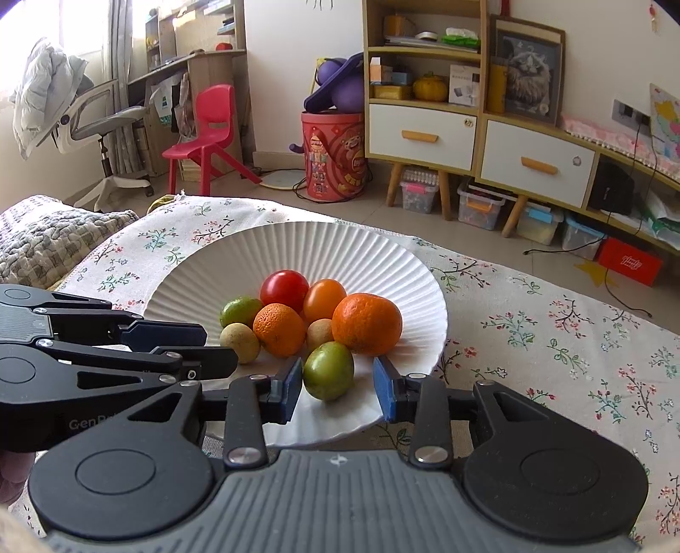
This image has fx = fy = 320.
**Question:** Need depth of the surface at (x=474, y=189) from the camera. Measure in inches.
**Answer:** 38

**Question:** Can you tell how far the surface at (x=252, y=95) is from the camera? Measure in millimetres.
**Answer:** 1377

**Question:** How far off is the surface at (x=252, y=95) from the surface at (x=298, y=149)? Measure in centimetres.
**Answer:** 57

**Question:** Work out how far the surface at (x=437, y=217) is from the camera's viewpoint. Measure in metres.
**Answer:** 1.08

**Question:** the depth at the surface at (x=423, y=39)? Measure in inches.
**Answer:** 30

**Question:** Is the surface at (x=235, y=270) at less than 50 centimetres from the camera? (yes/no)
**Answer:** Yes

